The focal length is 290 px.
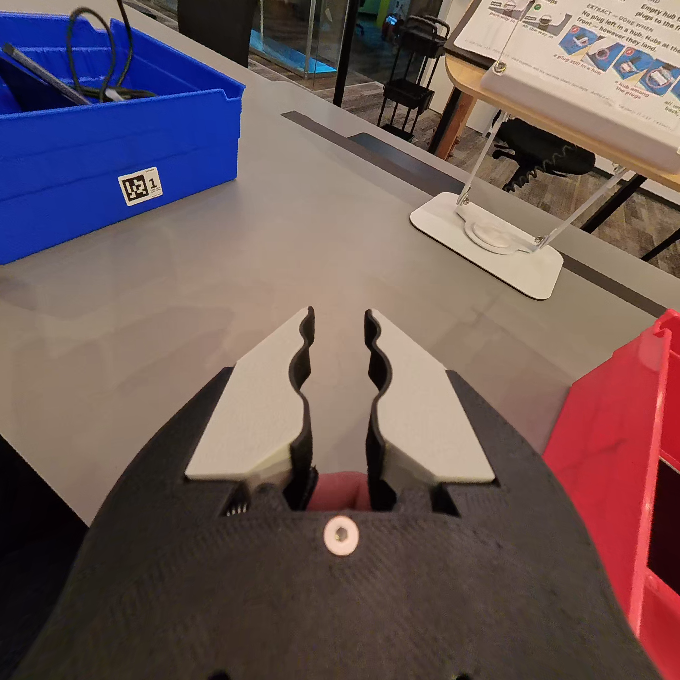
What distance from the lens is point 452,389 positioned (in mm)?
86

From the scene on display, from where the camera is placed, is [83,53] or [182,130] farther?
[83,53]

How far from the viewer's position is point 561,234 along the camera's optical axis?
519 mm

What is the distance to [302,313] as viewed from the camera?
0.125m

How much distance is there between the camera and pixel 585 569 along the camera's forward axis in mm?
49

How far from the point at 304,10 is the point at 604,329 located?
18.862 ft

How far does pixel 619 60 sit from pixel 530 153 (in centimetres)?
152.3

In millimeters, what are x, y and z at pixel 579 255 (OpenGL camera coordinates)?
(409, 145, -486)

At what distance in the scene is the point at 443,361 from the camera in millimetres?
283

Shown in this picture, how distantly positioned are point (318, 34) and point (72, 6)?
3741 mm

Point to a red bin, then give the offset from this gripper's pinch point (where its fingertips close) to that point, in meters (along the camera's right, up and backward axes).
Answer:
[607, 441], offset (0.167, -0.079, -0.026)

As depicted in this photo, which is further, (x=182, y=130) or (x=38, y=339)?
(x=182, y=130)

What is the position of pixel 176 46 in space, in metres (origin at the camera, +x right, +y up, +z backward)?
(-0.385, 0.693, -0.674)

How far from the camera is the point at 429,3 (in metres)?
3.423

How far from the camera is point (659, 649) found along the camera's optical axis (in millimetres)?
177

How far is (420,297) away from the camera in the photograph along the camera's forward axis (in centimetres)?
33.3

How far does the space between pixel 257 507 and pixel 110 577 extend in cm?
2.4

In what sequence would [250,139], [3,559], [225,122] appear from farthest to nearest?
[250,139], [225,122], [3,559]
